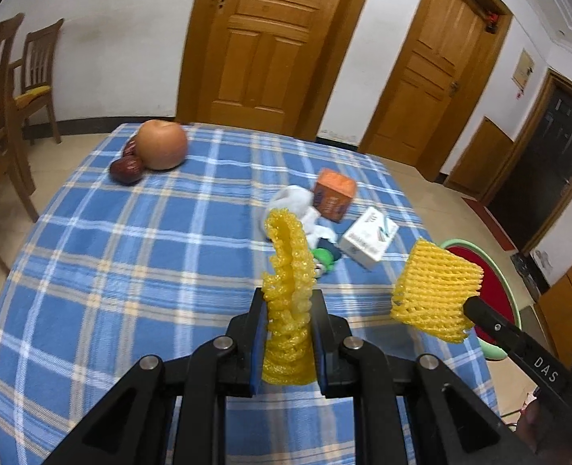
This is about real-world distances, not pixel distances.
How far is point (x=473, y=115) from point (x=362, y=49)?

4.2 ft.

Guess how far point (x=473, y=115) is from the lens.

5.2 ft.

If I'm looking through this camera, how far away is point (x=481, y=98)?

4.7 ft.

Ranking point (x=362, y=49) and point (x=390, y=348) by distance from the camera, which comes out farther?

Point (x=362, y=49).

